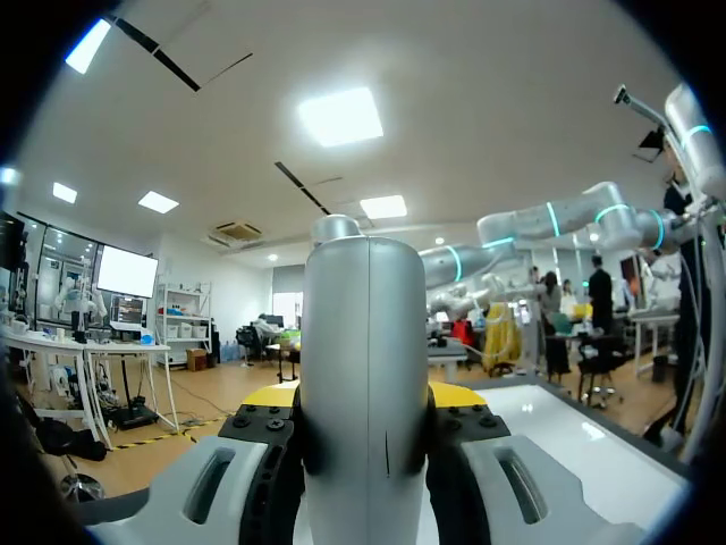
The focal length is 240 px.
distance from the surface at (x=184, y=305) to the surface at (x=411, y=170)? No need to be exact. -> Approx. 4.6 m.
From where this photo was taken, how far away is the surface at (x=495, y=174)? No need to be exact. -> Approx. 2.4 m.
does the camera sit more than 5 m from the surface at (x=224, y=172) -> No.
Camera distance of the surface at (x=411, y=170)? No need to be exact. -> Approx. 2.5 m.
